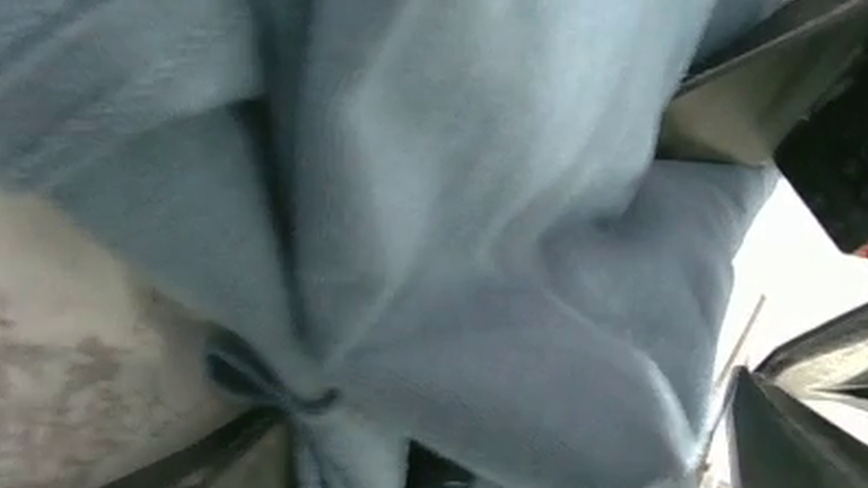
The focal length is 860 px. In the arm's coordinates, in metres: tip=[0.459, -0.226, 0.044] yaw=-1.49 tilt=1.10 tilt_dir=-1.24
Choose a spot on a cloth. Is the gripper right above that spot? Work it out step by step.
Cloth: pixel (337, 33)
Going straight down, the gripper lands at: (365, 328)
Offset right in the image: about -0.032 m
Offset up in the image: about 0.074 m
Image right, in the arm's axes = (cos(yaw), sin(yaw)) = (cos(-1.49), sin(-1.49)) = (0.081, -0.997)
Image up, in the arm's axes = (-sin(yaw), cos(yaw)) = (0.997, 0.081)
Move = offset right * image right + offset up * image up = -0.032 * (0.081, -0.997) + 0.074 * (0.997, 0.081) = (0.071, 0.038) m
New position = tip + move = (0.459, -0.226) + (0.071, 0.038) = (0.530, -0.188) m
Length of the move = sqrt(0.071^2 + 0.038^2) = 0.081 m
Lined up (within 0.02 m)? 0.081 >= 0.02, so no
